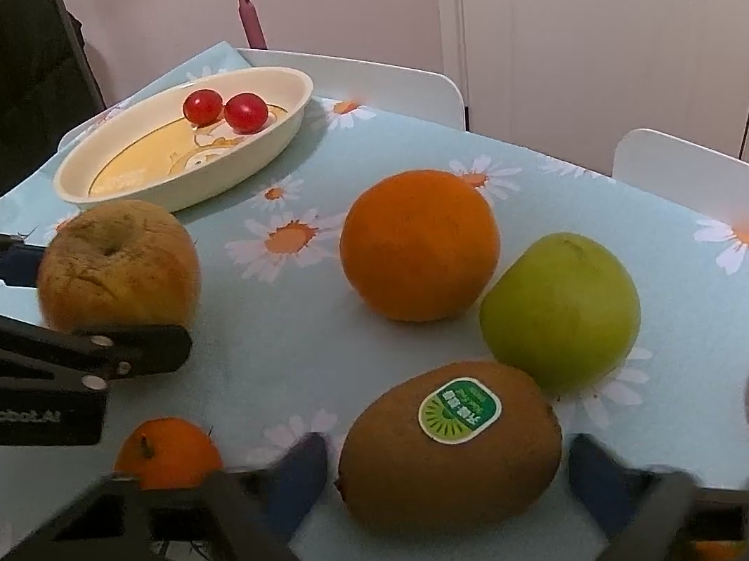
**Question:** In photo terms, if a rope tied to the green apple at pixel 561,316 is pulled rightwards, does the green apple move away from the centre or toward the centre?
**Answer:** Away from the centre.

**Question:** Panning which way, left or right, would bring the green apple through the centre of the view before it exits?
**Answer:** Right.

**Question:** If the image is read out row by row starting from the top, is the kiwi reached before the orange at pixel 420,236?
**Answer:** No.

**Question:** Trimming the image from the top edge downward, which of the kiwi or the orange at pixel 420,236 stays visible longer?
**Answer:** The kiwi.

